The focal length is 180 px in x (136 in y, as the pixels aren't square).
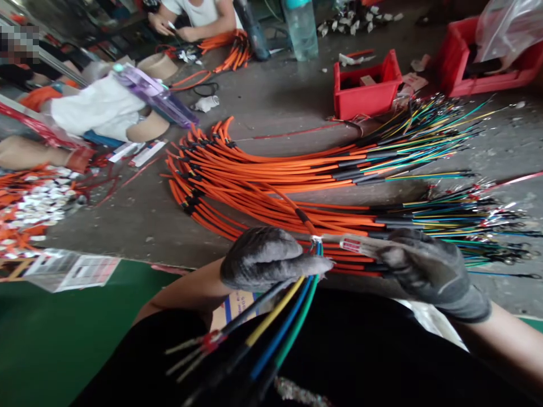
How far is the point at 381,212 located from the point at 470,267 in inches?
7.43

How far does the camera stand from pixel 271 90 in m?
0.729

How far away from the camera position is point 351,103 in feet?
1.536

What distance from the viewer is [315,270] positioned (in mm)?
139

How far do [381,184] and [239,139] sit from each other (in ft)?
1.718

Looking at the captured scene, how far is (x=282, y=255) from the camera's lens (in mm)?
142

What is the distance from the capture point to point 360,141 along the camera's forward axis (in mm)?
463

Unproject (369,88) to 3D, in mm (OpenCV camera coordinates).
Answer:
(245, -383, 424)

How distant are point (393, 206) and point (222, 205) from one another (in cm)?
45.3

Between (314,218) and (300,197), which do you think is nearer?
(314,218)

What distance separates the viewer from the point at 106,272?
1.647 m

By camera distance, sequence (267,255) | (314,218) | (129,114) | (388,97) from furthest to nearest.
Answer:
(129,114)
(388,97)
(314,218)
(267,255)

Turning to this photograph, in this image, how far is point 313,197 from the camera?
0.457 metres

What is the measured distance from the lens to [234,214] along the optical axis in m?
0.522

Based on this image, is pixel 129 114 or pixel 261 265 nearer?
pixel 261 265

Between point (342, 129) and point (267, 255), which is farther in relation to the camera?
point (342, 129)

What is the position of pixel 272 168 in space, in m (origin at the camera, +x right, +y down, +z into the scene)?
(0.005, -0.127, 0.488)

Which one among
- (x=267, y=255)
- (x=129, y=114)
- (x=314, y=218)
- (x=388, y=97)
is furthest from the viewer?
(x=129, y=114)

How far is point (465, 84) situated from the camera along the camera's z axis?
38.7cm

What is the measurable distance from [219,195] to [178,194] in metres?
0.180

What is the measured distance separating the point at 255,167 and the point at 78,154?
3.425ft

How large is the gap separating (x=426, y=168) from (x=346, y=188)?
0.633ft

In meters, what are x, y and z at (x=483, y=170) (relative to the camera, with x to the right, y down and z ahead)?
(0.462, -0.096, 0.341)
